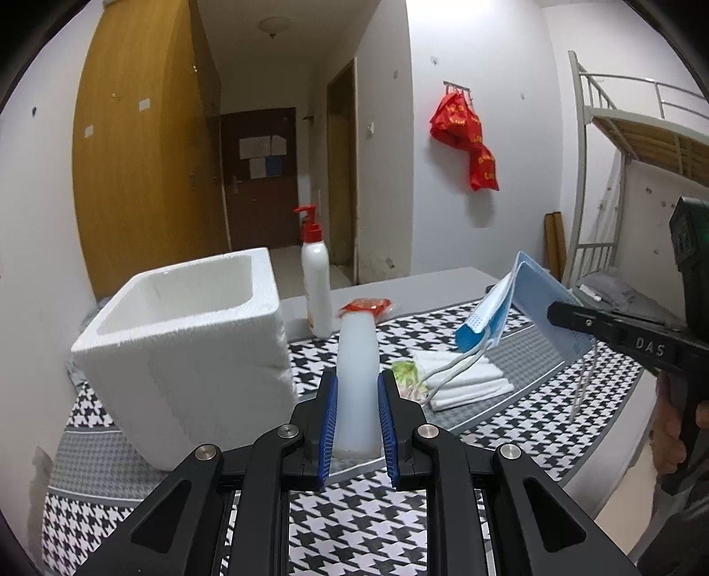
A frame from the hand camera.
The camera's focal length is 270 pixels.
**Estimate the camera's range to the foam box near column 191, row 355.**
154 mm

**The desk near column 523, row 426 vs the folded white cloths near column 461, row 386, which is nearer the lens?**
the desk

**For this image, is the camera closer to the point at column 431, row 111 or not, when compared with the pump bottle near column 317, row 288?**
no

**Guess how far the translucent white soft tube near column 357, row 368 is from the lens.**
131 mm

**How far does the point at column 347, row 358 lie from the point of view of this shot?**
138 mm

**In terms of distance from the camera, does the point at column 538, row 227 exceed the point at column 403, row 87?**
yes

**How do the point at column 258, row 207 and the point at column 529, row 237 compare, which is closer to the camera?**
the point at column 529, row 237

